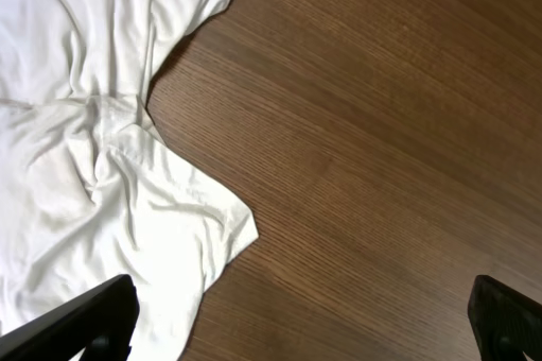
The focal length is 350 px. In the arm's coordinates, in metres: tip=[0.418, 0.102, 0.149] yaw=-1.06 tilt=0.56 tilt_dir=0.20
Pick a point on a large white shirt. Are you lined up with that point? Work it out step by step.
Large white shirt: pixel (91, 207)
Where the gripper would land: (263, 231)
Error right in the image ≈ -0.109 m
Error up in the image ≈ 0.018 m
Image right, in the arm's axes = (cos(yaw), sin(yaw)) = (cos(-1.06), sin(-1.06)) = (0.489, -0.872)
Image up, in the arm's axes = (-sin(yaw), cos(yaw)) = (0.872, 0.489)
Move = error right · image right + error up · image up = -0.109 · (0.489, -0.872) + 0.018 · (0.872, 0.489) = (-0.038, 0.104) m
Goal = tip + move = (0.418, 0.102) + (-0.038, 0.104) = (0.380, 0.206) m
Length of the move = √((-0.038)² + 0.104²) = 0.111 m
Lined up (within 0.02 m)? 0.111 ≥ 0.02, so no
